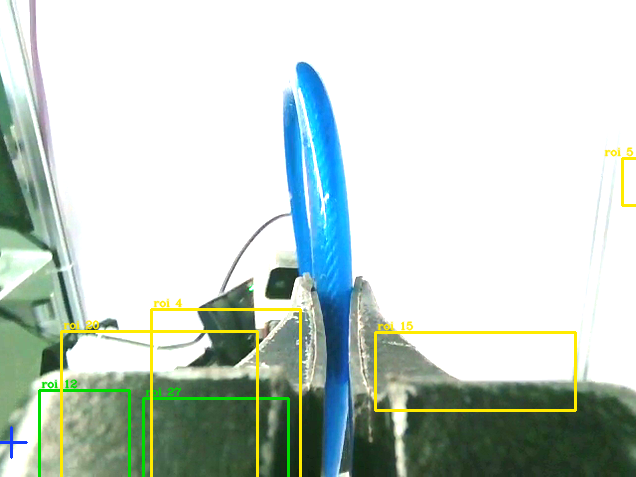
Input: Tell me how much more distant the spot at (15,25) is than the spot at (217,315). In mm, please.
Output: The spot at (15,25) sits 216 millimeters further back.
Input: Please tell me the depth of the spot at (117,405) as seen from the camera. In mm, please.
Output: The depth is 33 millimeters.
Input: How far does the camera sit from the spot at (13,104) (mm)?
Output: I'd estimate 655 millimeters.
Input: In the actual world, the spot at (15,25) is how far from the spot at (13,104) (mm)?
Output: Best guess: 110 millimeters.
